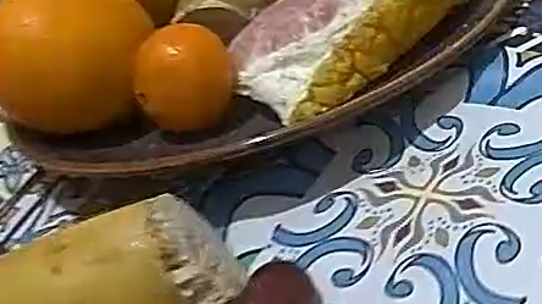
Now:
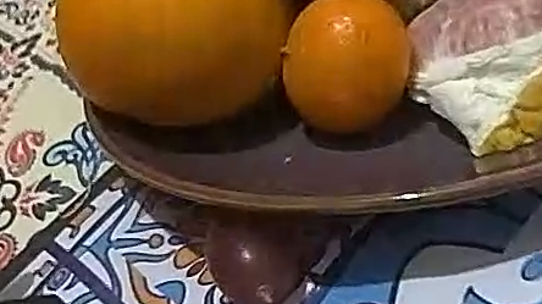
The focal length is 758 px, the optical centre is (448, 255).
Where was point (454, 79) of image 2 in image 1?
[266, 72]
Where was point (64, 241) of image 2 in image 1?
out of view
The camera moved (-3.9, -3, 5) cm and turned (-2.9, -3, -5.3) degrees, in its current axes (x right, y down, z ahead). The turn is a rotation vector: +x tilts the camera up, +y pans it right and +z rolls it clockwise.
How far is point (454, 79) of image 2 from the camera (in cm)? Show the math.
Match in image 1: (266, 72)
Lens distortion: too large to triangulate
Estimated depth ≈ 16.7 cm
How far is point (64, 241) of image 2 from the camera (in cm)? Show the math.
Match in image 1: out of view, so can't triangulate
Estimated depth ≈ 18.3 cm
